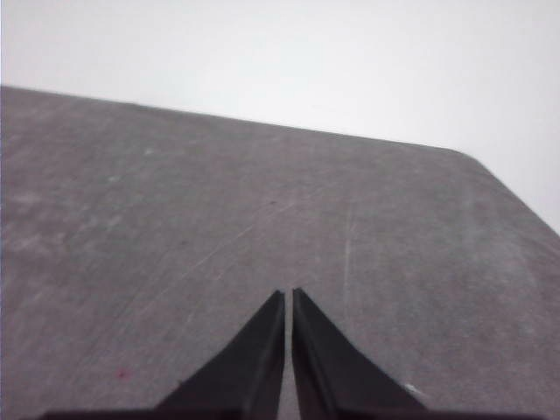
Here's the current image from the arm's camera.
I need to know if pixel <179, 269> is closer than 200 millimetres to the camera. Answer yes or no.
=> No.
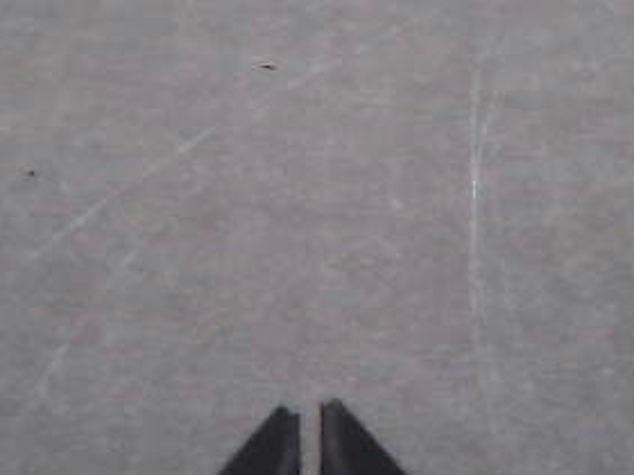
I need to know if pixel <555, 326> is closer than 670 millimetres to the camera. Answer yes or no.
=> Yes.
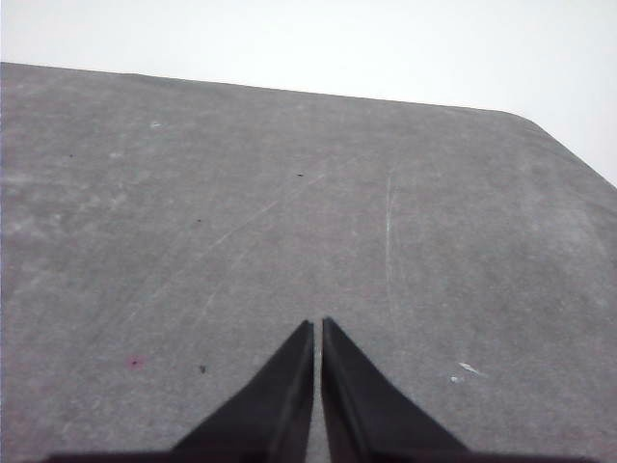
I need to know if pixel <449, 59> is closer than 1000 millimetres to the camera. Answer yes or no.
=> Yes.
